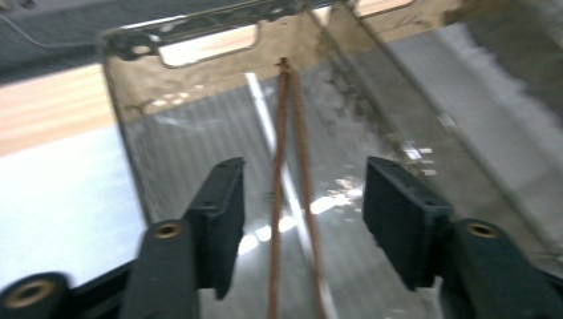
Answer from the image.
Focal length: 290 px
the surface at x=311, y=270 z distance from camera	20.8 cm
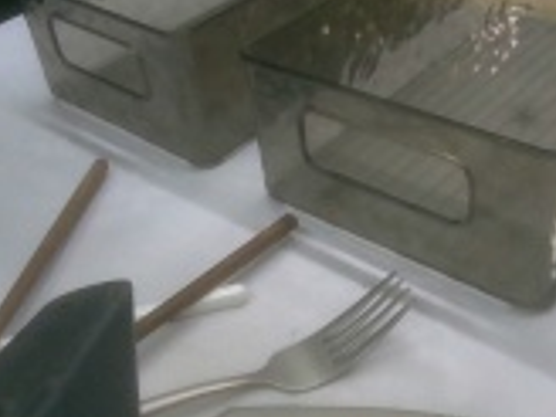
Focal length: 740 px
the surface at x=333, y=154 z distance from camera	33.7 cm
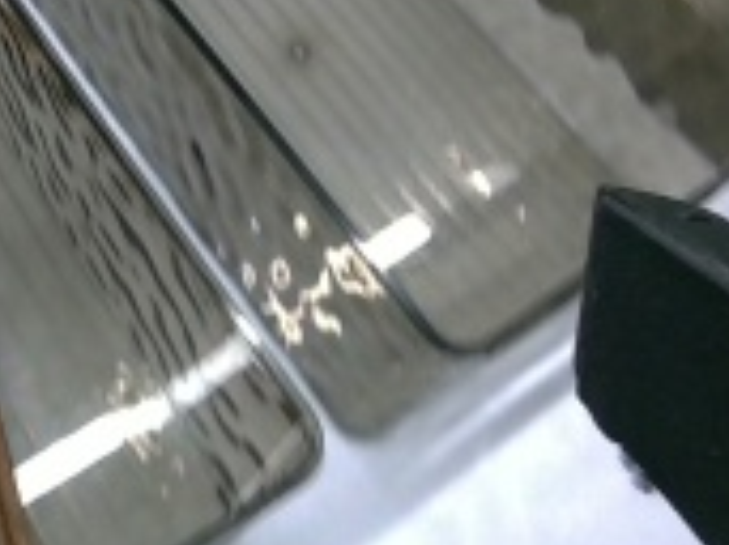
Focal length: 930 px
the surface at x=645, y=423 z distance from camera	9.7 cm
